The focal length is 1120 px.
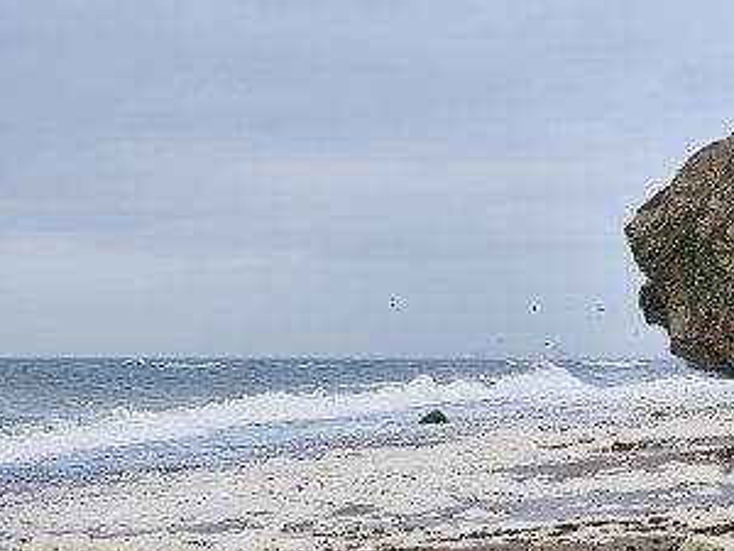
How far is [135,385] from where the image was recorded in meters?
65.4

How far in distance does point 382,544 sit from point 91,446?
19170 millimetres

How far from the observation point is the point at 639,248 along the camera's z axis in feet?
202

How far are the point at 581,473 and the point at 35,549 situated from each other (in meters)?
7.20

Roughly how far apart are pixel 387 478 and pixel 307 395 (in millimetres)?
31413

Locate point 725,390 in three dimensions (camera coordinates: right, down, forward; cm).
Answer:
(1162, 375, 3515)

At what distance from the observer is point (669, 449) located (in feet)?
55.6

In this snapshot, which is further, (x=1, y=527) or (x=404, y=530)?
(x=1, y=527)

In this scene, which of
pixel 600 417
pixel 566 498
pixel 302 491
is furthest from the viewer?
pixel 600 417

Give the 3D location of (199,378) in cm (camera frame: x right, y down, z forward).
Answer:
(-1126, 711, 7950)

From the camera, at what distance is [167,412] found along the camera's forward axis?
3822 cm

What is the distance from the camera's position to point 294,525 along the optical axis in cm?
1261

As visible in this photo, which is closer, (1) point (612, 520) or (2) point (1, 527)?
(1) point (612, 520)

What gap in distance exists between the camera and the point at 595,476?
1483 cm

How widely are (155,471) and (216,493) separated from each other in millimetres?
5074

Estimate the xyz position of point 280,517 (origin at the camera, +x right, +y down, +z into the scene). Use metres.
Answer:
(-0.98, 2.83, 13.33)

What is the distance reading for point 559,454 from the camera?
18201 mm

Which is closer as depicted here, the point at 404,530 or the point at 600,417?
the point at 404,530

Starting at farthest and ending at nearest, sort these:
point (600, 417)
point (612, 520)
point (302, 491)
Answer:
point (600, 417)
point (302, 491)
point (612, 520)

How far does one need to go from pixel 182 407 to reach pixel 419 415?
27.7ft

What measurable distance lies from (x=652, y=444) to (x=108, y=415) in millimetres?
23122

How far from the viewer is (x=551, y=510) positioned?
11.9 m

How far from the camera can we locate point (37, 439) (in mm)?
29610
